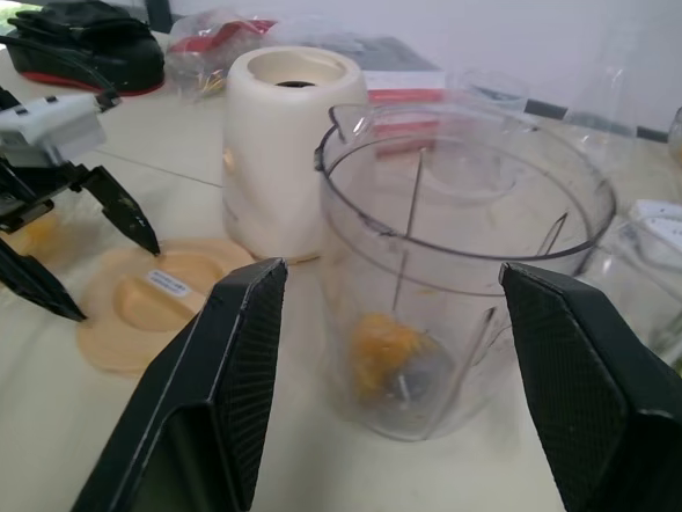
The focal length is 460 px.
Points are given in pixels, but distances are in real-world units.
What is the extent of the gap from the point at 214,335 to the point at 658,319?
1.262 ft

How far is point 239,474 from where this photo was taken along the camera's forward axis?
6.5cm

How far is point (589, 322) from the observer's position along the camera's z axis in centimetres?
6.7

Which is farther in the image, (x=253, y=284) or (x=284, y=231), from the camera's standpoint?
(x=284, y=231)

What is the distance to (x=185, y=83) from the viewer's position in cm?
62.9

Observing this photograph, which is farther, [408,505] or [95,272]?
[95,272]

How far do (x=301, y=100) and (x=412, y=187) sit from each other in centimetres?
11.8

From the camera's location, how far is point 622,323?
0.067m

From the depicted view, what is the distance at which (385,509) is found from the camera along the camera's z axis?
254 mm

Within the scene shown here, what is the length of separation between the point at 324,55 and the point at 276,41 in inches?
13.15

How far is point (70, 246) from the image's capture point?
0.398 metres

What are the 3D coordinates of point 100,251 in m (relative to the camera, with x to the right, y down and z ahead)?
(-0.209, -0.004, 0.395)

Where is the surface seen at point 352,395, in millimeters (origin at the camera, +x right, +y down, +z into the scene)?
(7, 86, 279)

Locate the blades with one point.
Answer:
(409, 385)

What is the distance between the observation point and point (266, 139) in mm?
334

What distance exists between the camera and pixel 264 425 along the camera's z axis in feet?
0.254

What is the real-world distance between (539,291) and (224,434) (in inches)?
2.29
